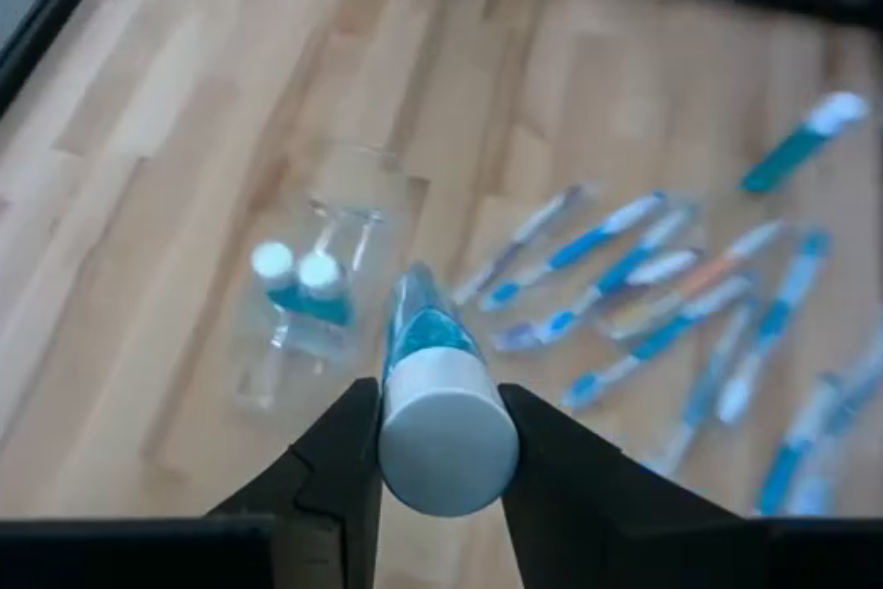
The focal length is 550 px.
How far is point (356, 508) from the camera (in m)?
0.069
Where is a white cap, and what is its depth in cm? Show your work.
Location: (447, 439)
Edges: (381, 431), (515, 431)
Span in the image = 515 − 381 = 134 px
Real span ≈ 2.1 cm
Depth = focal length × real span / span in the image = 550 × 2.1 / 134 = 8.6 cm
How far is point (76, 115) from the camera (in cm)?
44.3
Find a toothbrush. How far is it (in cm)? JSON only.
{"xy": [800, 273], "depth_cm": 42.0}
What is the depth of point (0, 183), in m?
0.416
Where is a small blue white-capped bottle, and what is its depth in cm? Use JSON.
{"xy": [843, 109], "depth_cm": 38.3}
